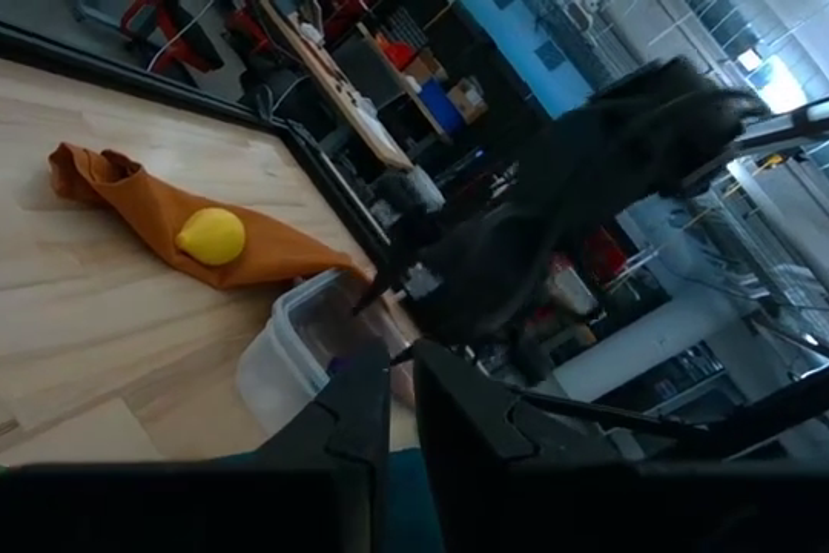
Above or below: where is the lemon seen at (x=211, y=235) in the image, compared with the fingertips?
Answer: above
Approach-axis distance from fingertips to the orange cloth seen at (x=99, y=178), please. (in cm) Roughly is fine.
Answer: 21
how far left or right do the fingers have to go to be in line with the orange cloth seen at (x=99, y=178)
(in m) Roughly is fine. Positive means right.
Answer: -0.17
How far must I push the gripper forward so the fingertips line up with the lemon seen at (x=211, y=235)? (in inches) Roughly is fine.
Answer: 10
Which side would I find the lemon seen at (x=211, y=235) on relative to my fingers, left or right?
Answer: left
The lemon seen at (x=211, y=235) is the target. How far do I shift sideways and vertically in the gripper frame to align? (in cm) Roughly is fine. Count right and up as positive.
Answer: (-12, -4)
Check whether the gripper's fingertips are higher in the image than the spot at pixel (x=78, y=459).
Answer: yes
